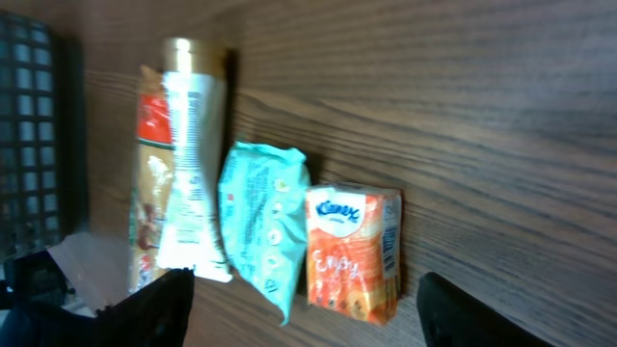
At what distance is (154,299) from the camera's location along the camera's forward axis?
0.241ft

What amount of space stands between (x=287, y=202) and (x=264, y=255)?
43mm

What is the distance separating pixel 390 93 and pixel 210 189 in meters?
0.160

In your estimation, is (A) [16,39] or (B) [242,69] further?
(A) [16,39]

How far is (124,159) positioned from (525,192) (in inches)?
17.46

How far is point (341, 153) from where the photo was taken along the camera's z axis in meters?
0.208

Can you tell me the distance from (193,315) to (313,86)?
283 millimetres

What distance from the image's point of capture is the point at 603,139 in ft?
0.423

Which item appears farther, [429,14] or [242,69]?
[242,69]

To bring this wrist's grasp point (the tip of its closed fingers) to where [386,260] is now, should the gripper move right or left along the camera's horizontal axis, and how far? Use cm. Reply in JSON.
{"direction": "right", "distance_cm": 4.5}

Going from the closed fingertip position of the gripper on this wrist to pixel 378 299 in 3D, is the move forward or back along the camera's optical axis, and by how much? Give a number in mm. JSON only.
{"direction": "forward", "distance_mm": 75}

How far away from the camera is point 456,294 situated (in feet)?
0.246

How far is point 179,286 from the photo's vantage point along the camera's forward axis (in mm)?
87

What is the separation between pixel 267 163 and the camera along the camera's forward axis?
0.205m

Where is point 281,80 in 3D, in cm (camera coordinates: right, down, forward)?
(-1.9, -6.9, 23.6)

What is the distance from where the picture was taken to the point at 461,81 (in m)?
0.160

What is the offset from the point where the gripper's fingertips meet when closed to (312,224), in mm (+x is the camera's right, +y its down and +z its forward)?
(4, -4, 92)

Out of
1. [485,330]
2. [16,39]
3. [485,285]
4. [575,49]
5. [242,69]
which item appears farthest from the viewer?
[16,39]

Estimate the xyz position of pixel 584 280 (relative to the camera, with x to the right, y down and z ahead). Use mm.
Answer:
(123, 48, 136)

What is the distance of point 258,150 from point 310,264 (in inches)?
3.34

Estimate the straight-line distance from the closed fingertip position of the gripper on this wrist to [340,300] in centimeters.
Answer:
9.7

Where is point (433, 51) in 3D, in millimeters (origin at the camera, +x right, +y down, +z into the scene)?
(69, -65, 167)

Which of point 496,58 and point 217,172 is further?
point 217,172

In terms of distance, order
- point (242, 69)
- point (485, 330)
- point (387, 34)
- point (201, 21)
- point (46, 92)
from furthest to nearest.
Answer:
point (46, 92), point (201, 21), point (242, 69), point (387, 34), point (485, 330)

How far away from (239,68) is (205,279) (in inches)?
8.30

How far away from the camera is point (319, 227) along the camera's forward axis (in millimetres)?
184

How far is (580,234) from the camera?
13.6cm
